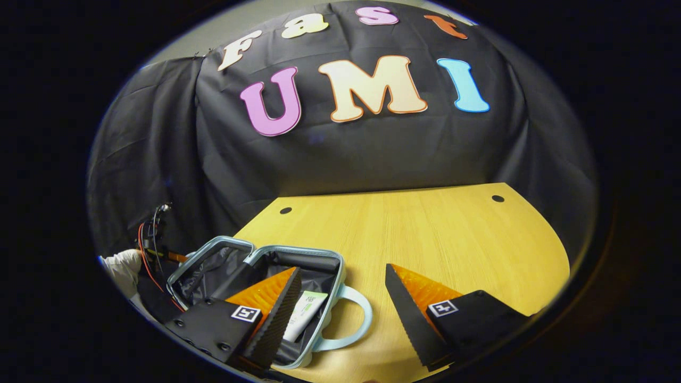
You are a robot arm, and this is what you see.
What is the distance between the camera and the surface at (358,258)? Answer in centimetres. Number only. 40.1
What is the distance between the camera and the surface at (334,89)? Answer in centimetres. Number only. 51.8
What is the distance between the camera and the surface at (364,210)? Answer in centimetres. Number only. 60.0
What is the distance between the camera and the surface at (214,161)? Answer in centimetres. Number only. 73.9
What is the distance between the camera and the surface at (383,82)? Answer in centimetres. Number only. 48.1
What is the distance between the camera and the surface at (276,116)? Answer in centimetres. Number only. 59.5
